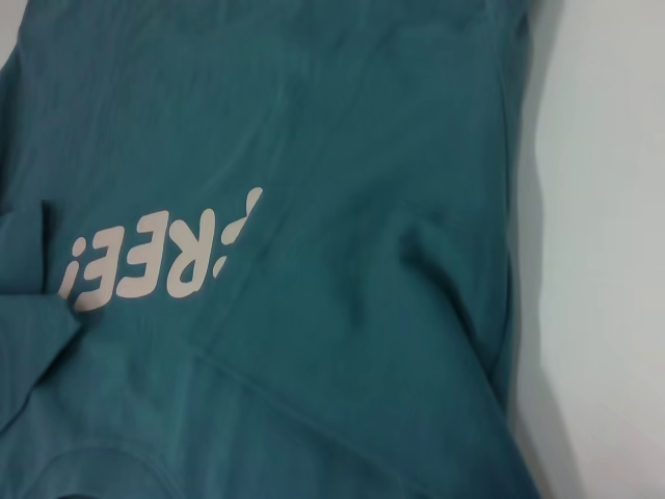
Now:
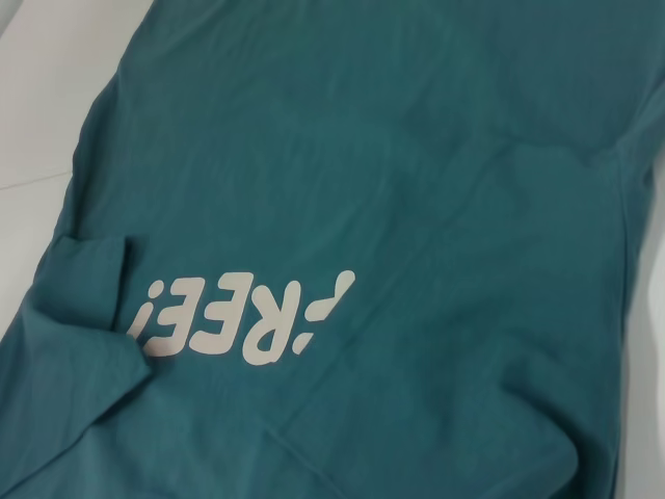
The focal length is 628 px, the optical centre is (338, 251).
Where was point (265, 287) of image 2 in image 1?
[181, 221]
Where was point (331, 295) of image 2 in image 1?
[244, 215]
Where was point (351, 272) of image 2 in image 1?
[259, 189]
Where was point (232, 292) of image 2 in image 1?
[151, 233]
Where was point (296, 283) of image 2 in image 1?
[210, 210]
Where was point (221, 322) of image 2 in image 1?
[144, 264]
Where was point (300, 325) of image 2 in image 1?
[218, 250]
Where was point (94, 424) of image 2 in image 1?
[36, 386]
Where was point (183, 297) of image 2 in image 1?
[105, 249]
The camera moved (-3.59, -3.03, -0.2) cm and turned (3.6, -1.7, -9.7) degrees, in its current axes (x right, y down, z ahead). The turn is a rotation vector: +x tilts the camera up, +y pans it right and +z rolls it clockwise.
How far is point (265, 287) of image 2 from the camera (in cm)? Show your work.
Same point in image 1: (181, 221)
Lens distortion: small
Without the rotation = (181, 221) rotated by (-3.6, 1.7, 9.7) degrees = (205, 236)
Parallax in x = 205 - 265 = -60 px
Pixels from centre = 205 - 338 = -133 px
Depth = (focal length × move right - pixels from centre × move ahead) / parallax = (628 × (-3.59) - (-133) × (-0.2)) / (-60) = (-2254.52 - 26.6) / (-60) = -2281.12 / (-60) = 38.0 cm
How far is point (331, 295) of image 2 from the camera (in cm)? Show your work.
Same point in image 1: (244, 215)
Lens distortion: small
Without the rotation = (244, 215) rotated by (-3.6, 1.7, 9.7) degrees = (267, 241)
Parallax in x = 267 - 331 = -64 px
Pixels from centre = 267 - 338 = -71 px
Depth = (focal length × move right - pixels from centre × move ahead) / parallax = (628 × (-3.59) - (-71) × (-0.2)) / (-64) = (-2254.52 - 14.2) / (-64) = -2268.72 / (-64) = 35.4 cm
